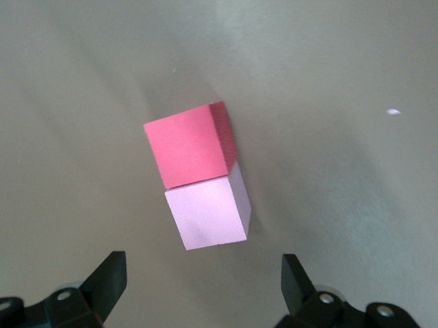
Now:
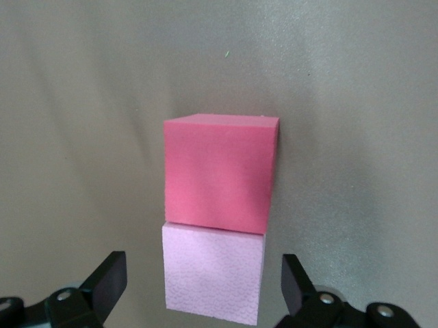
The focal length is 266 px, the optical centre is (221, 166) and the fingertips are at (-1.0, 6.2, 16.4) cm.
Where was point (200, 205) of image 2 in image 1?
[182, 170]
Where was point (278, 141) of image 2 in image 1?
[227, 116]
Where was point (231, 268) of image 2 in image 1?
[216, 204]
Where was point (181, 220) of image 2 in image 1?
[175, 184]
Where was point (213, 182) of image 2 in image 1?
[185, 152]
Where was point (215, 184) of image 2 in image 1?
[186, 153]
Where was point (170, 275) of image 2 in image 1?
[180, 224]
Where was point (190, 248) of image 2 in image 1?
[186, 200]
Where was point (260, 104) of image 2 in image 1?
[207, 96]
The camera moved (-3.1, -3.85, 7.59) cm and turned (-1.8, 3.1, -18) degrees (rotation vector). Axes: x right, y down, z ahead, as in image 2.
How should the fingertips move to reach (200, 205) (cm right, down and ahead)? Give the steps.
Same point in image 1: (182, 170)
Lens distortion: small
With the camera's turn undone = (182, 170) rotated by (1.8, -3.1, 18) degrees = (169, 147)
Disparity in y = 147 - 205 = -58 px
Pixels from centre = 147 - 166 = -19 px
Depth = (focal length * move down - pixels from centre * move ahead) / disparity = (266 * (-3.85) - (-19) * 7.59) / (-58) = (-1024.1 - (-144.21)) / (-58) = -879.89 / (-58) = 15.2 cm
Right of the camera = (x - centre x) * depth / focal length = (200 - 221) * 15.2 / 266 = -1.2 cm
Down from the camera = (y - centre y) * depth / focal length = (205 - 166) * 15.2 / 266 = 2.2 cm
Offset = (right, down, depth) - fingertips = (-1.2, 2.2, 15.2) - (-1.0, 6.2, 16.4) = (-0.2, -4.0, -1.2) cm
Between the fingers? no
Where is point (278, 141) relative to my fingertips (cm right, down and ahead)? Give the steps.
Same point in image 1: (227, 116)
Lens distortion: small
With the camera's turn undone = (227, 116) rotated by (1.8, -3.1, 18) degrees = (229, 110)
Disparity in x = 229 - 278 = -49 px
Pixels from centre = 229 - 221 = 8 px
Depth = (focal length * move right - pixels from centre * move ahead) / disparity = (266 * (-3.1) - 8 * 7.59) / (-49) = (-824.6 - 60.72) / (-49) = -885.32 / (-49) = 18.1 cm
Right of the camera = (x - centre x) * depth / focal length = (278 - 221) * 18.1 / 266 = 3.9 cm
Down from the camera = (y - centre y) * depth / focal length = (141 - 166) * 18.1 / 266 = -1.7 cm
Offset = (right, down, depth) - fingertips = (3.9, -1.7, 18.1) - (-1.0, 6.2, 16.4) = (4.9, -7.9, 1.7) cm
Between the fingers? no
